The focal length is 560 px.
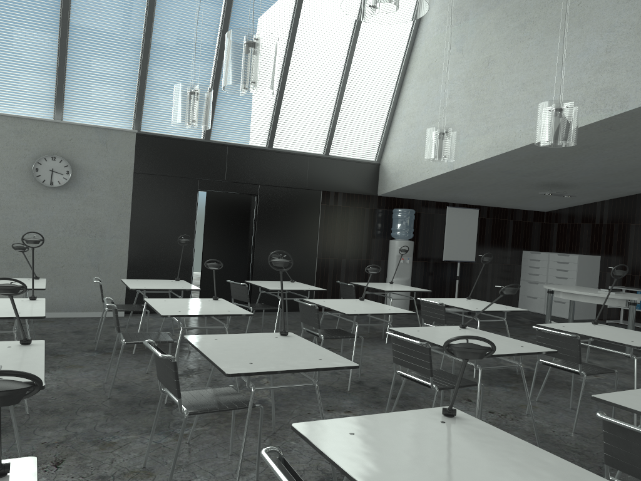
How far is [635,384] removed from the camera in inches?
157

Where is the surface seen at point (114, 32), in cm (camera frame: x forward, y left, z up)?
(720, 267, 269)

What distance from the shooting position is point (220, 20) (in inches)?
302

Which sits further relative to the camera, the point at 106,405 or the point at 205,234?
the point at 205,234

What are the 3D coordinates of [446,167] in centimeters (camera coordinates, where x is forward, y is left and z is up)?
(791, -180, 104)

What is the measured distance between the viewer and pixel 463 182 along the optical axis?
8.56 metres

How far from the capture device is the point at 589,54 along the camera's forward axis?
234 inches

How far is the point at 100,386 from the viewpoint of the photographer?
4.39 m

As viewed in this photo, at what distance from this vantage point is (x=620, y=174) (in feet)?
26.7

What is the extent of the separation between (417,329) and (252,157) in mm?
5172

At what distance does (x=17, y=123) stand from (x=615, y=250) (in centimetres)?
962

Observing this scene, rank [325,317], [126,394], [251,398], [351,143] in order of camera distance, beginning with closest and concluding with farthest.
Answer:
1. [251,398]
2. [126,394]
3. [325,317]
4. [351,143]

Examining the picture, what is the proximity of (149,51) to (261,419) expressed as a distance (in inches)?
237

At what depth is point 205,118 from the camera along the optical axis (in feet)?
17.1

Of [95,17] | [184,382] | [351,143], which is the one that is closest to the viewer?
[184,382]

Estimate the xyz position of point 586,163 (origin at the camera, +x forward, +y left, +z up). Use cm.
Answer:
(750, -359, 104)

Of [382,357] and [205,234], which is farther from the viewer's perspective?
[205,234]

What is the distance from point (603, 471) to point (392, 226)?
6.31 metres

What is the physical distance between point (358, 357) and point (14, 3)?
5.84m

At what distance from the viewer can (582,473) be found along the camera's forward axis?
5.44 feet

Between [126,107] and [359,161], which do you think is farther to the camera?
[359,161]

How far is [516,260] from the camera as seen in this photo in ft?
36.1

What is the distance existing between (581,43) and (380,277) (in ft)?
16.0
